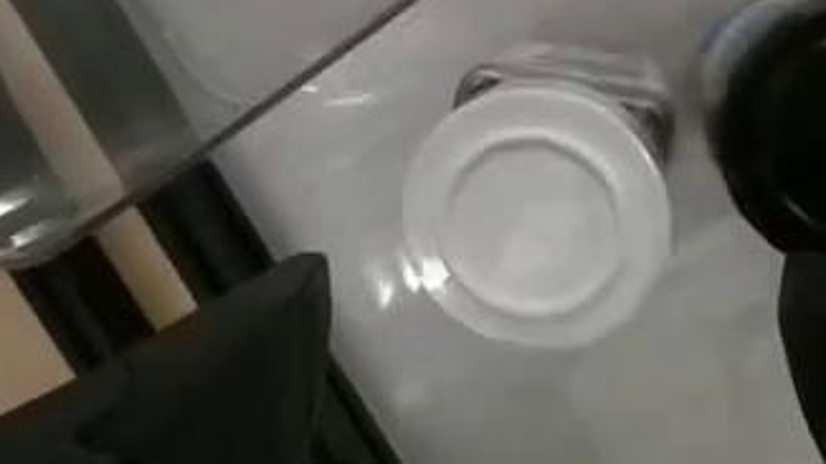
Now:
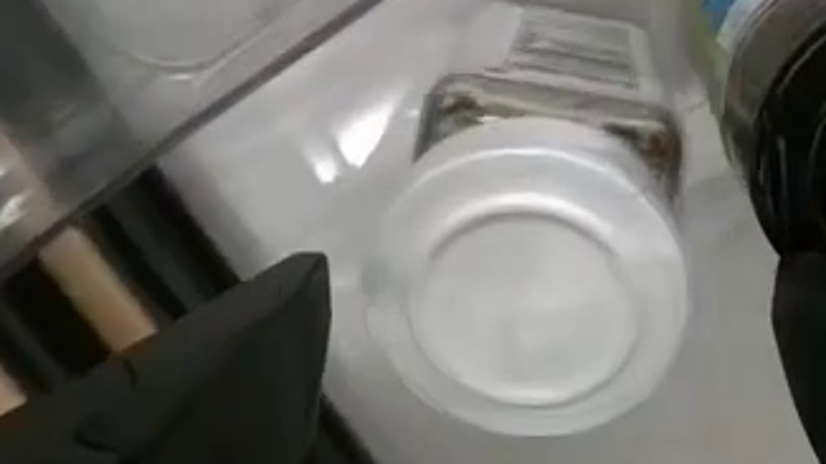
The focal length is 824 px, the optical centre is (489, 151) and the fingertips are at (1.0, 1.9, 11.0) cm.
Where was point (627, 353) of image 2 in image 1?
[616, 263]
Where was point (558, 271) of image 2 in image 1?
[559, 193]
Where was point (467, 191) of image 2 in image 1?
[483, 125]
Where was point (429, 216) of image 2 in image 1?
[452, 151]
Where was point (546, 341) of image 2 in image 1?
[549, 256]
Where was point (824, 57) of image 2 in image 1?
[776, 48]
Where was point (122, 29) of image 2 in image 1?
[205, 60]
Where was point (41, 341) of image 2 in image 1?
[95, 317]
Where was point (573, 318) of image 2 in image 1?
[572, 236]
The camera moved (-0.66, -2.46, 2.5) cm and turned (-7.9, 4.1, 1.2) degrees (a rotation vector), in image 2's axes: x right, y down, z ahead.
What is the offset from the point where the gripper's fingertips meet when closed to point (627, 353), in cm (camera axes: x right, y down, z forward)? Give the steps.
Match in image 1: (616, 263)
Lens distortion: small
With the camera's turn undone = (616, 263) rotated by (7.9, -4.1, -1.2) degrees = (556, 146)
Shift in y = 146 − 353 = -207 px
Pixels from centre = 146 − 151 = -5 px
Depth = (focal length × move down − pixels from centre × move ahead) / shift = (824 × (-2.46) − (-5) × 2.5) / (-207) = (-2027.04 − (-12.5)) / (-207) = -2014.54 / (-207) = 9.7 cm
Right of the camera = (x − centre x) × depth / focal length = (627 − 489) × 9.7 / 824 = 1.6 cm
Down from the camera = (y − centre y) × depth / focal length = (353 − 151) × 9.7 / 824 = 2.4 cm
From the fingertips = (right, down, depth) − fingertips = (1.6, 2.4, 9.7) − (1.0, 1.9, 11.0) = (0.6, 0.5, -1.3) cm
Would closing now pinch that exact spot? yes
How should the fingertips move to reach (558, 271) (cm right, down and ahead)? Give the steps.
Match in image 1: (559, 193)
Lens distortion: small
With the camera's turn undone = (559, 193) rotated by (7.9, -4.1, -1.2) degrees = (500, 78)
Shift in y = 78 − 271 = -193 px
Pixels from centre = 78 − 151 = -73 px
Depth = (focal length × move down − pixels from centre × move ahead) / shift = (824 × (-2.46) − (-73) × 2.5) / (-193) = (-2027.04 − (-182.5)) / (-193) = -1844.54 / (-193) = 9.6 cm
Right of the camera = (x − centre x) × depth / focal length = (558 − 489) × 9.6 / 824 = 0.8 cm
Down from the camera = (y − centre y) × depth / focal length = (271 − 151) × 9.6 / 824 = 1.4 cm
From the fingertips = (right, down, depth) − fingertips = (0.8, 1.4, 9.6) − (1.0, 1.9, 11.0) = (-0.2, -0.5, -1.4) cm
Would closing now pinch that exact spot? yes
